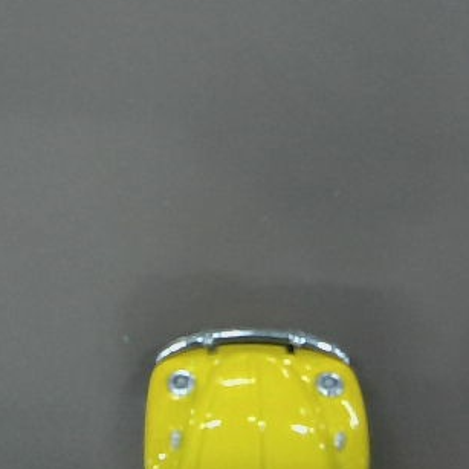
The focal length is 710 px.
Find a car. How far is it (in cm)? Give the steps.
Pixel: (255, 414)
Edges: (145, 415), (365, 415)
Size in the image = 365 − 145 = 220 px
Actual size ≈ 4.6 cm
Depth = focal length × actual size / size in the image = 710 × 4.6 / 220 = 14.8 cm
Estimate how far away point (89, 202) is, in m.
0.169
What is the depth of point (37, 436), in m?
0.172
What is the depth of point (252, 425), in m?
0.143
